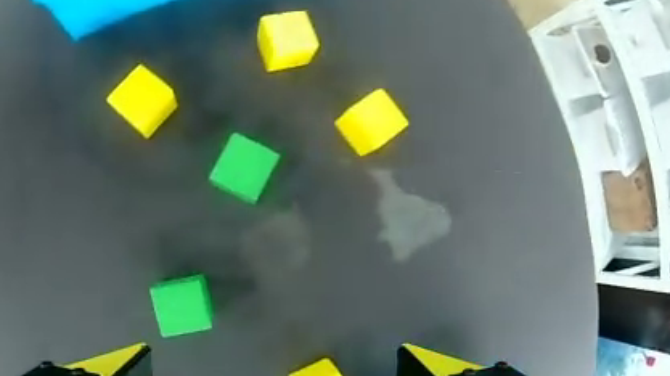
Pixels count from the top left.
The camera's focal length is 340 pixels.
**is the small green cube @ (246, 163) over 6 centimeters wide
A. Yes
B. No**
B.

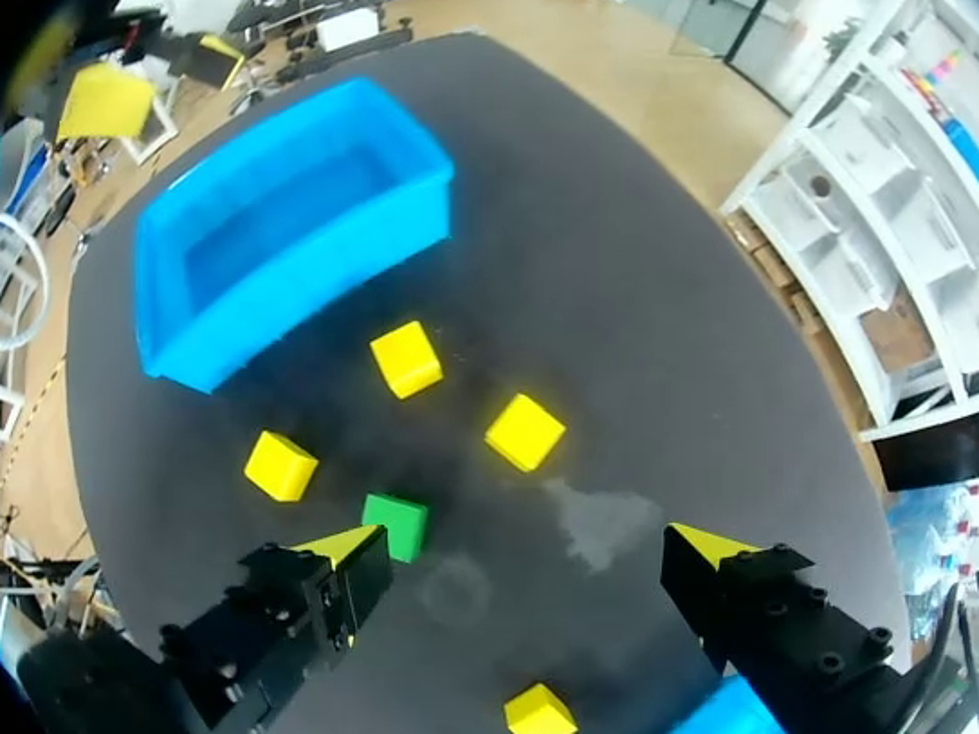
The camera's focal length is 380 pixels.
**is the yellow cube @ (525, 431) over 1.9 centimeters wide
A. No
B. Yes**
B.

